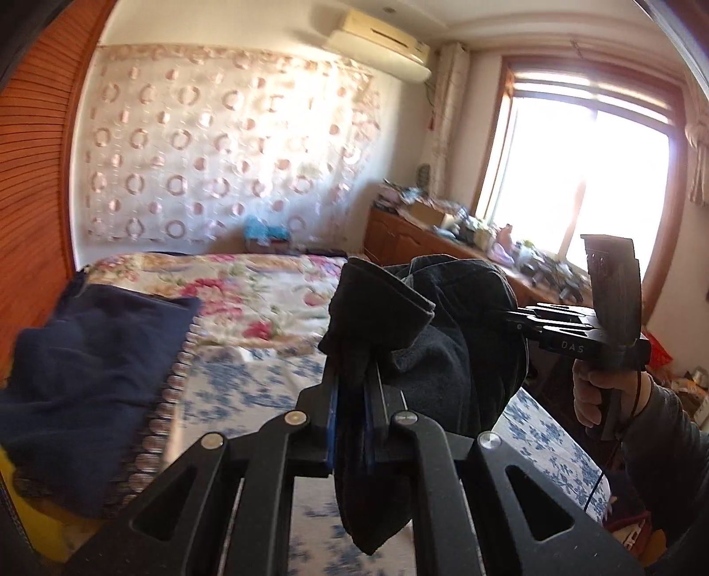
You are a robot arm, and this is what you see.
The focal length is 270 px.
measured depth of the spot at x=524, y=254 - 1.41 m.
measured depth of the spot at x=455, y=446 - 0.07 m.
measured depth of the spot at x=373, y=159 - 2.04 m.
measured depth of the spot at x=191, y=161 - 1.42 m.
measured depth of the spot at x=258, y=158 - 1.65 m.
measured depth of the spot at x=308, y=307 - 1.04 m.
